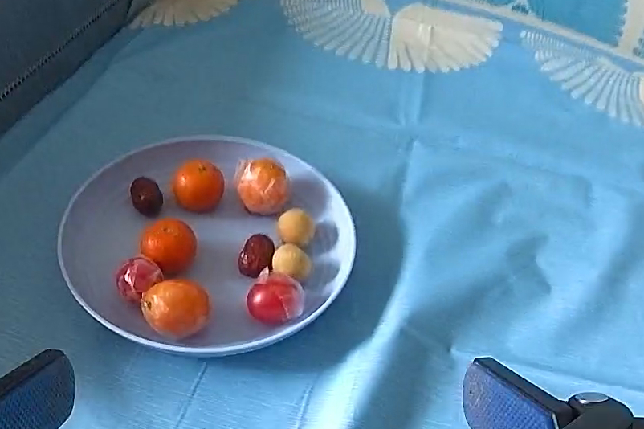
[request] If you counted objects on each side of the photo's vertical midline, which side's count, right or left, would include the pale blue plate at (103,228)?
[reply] Left
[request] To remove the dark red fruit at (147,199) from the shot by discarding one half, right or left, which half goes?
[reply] Left
